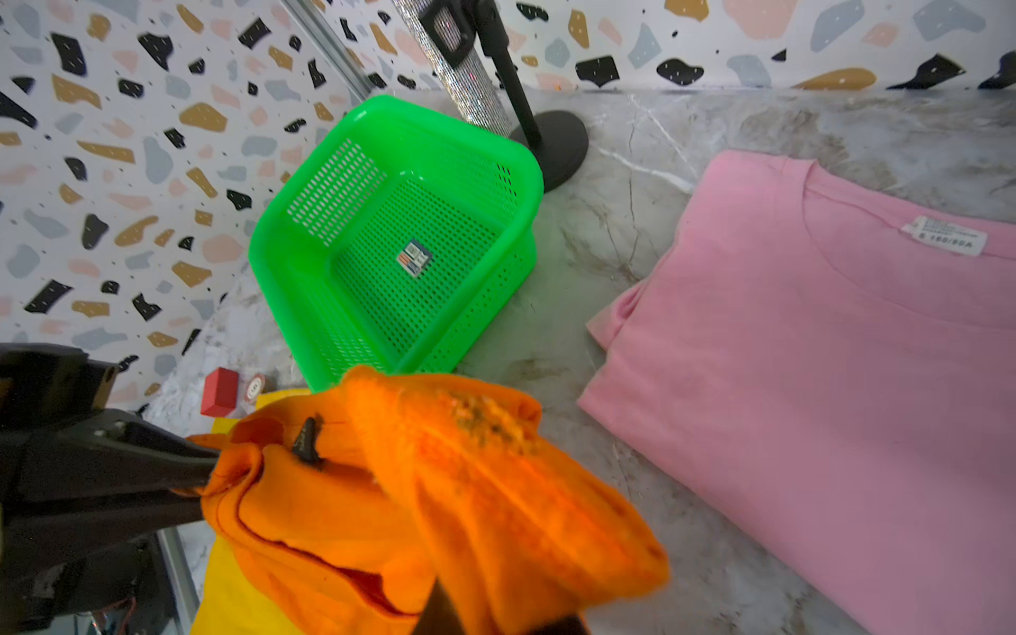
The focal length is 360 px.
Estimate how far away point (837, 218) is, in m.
0.265
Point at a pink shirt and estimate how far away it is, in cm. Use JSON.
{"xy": [824, 385], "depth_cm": 23.2}
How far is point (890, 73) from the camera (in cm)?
30.0
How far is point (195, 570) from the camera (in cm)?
41.5
